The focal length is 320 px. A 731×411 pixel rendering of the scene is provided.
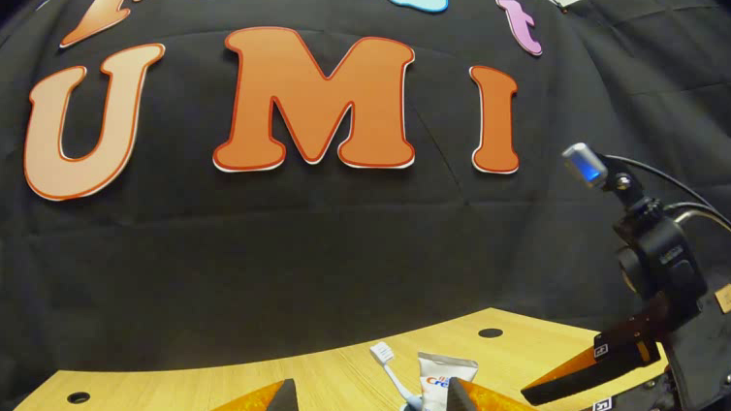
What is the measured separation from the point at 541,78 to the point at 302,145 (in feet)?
2.42

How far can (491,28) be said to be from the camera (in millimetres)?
695

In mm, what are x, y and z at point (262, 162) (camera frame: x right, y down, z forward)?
(-169, -85, 490)

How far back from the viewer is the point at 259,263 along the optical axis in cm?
49.9

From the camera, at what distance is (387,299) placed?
61.0cm

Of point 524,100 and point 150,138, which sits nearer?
point 150,138

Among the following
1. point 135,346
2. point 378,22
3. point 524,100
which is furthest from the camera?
point 524,100

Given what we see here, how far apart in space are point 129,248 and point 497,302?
2.859ft

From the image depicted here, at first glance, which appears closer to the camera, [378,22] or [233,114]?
[233,114]

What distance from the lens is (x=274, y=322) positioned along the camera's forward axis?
0.51m

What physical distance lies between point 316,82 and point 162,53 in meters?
0.30

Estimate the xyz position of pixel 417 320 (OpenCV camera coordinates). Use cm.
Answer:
(11.8, 29.1, 64.7)

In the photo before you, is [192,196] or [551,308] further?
[551,308]

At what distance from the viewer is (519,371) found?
39.4 centimetres

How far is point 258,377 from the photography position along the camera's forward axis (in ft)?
1.43

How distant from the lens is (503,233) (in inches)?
29.30

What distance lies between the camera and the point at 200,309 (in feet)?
1.49

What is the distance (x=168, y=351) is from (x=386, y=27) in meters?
0.85

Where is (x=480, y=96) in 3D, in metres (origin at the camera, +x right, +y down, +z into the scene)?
(0.274, -0.311, 0.682)

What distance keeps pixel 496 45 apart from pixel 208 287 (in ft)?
3.10

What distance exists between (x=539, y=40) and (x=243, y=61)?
82.1 centimetres

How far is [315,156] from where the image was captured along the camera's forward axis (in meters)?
0.53

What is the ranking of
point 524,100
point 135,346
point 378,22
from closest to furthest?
point 135,346 → point 378,22 → point 524,100
